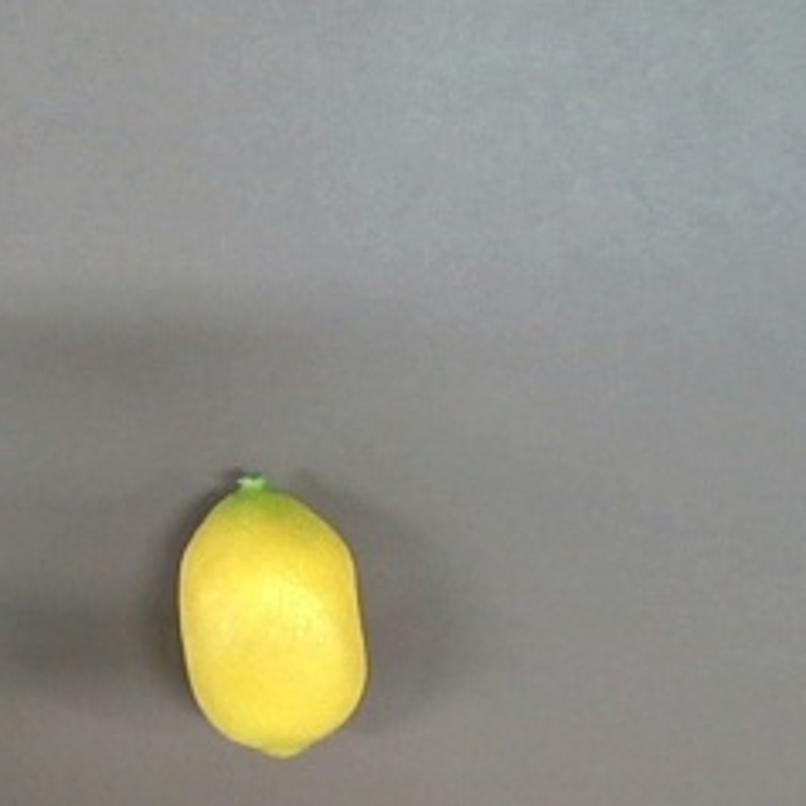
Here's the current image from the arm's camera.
Question: Please tell me the depth of the lemon as seen from the camera. (in cm) Don't use digits.
Answer: Forty centimetres.

Question: What's the minimum gripper opening that fits around the lemon (cm)? Don't use digits.
Answer: Six centimetres.

Question: Looking at this picture, how long is the lemon (cm)? Don't use digits.
Answer: Nine centimetres.

